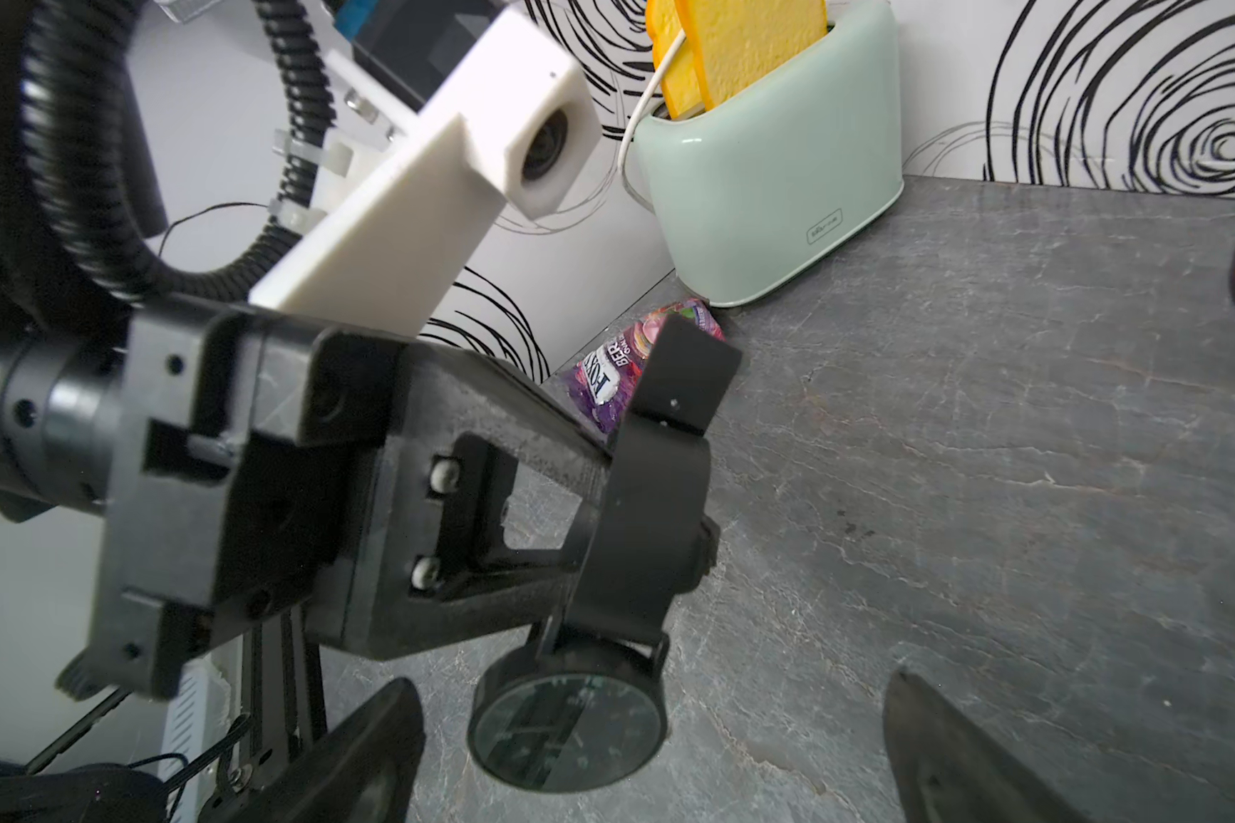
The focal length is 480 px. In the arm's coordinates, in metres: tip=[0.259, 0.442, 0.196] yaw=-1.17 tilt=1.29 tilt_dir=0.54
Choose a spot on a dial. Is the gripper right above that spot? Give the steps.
Dial: pixel (567, 729)
Where the gripper would land: (659, 698)
Error right in the image ≈ -0.019 m
Error up in the image ≈ -0.004 m
Image right, in the arm's axes = (cos(yaw), sin(yaw)) = (cos(-1.17), sin(-1.17)) = (0.390, -0.921)
Image up, in the arm's axes = (-sin(yaw), cos(yaw)) = (0.921, 0.390)
Move = error right * image right + error up * image up = -0.019 * (0.390, -0.921) + (-0.004) * (0.921, 0.390) = (-0.011, 0.016) m
Target = tip + move = (0.259, 0.442) + (-0.011, 0.016) = (0.248, 0.458) m
Distance to move = sqrt((-0.011)^2 + 0.016^2) = 0.019 m
Lined up (within 0.02 m)? 0.019 < 0.02, so yes
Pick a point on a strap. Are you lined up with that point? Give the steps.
Strap: pixel (649, 511)
Where the gripper would land: (659, 698)
Error right in the image ≈ 0.008 m, ignoring height (the point only appears left of the landing spot because of the viewpoint)
Error up in the image ≈ 0.025 m
Image right, in the arm's axes = (cos(yaw), sin(yaw)) = (cos(-1.17), sin(-1.17)) = (0.390, -0.921)
Image up, in the arm's axes = (-sin(yaw), cos(yaw)) = (0.921, 0.390)
Move = error right * image right + error up * image up = 0.008 * (0.390, -0.921) + 0.025 * (0.921, 0.390) = (0.026, 0.002) m
Target = tip + move = (0.259, 0.442) + (0.026, 0.002) = (0.285, 0.444) m
Distance to move = sqrt(0.026^2 + 0.002^2) = 0.026 m
Lined up (within 0.02 m)? 0.026 >= 0.02, so no
